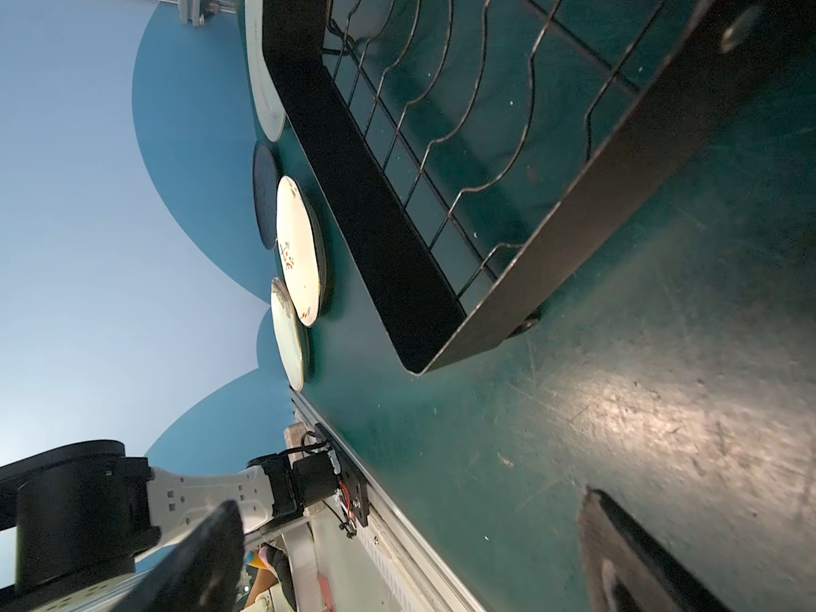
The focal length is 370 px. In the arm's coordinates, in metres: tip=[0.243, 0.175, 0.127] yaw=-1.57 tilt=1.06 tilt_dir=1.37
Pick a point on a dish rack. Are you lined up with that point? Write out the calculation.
Dish rack: at (492, 130)
Where the gripper would land if lowered vertically: (652, 390)
Error right in the picture ≈ -0.096 m
Error up in the picture ≈ 0.102 m
Picture right, in the arm's axes = (cos(yaw), sin(yaw)) = (cos(-1.57), sin(-1.57)) = (0.001, -1.000)
Picture up, in the arm's axes = (-sin(yaw), cos(yaw)) = (1.000, 0.001)
Move = error right × picture right + error up × picture up = -0.096 × (0.001, -1.000) + 0.102 × (1.000, 0.001) = (0.102, 0.096) m
Target = tip + move = (0.243, 0.175) + (0.102, 0.096) = (0.345, 0.271) m
Distance to move = √(0.102² + 0.096²) = 0.140 m
Lined up (within 0.02 m)? 0.140 ≥ 0.02, so no
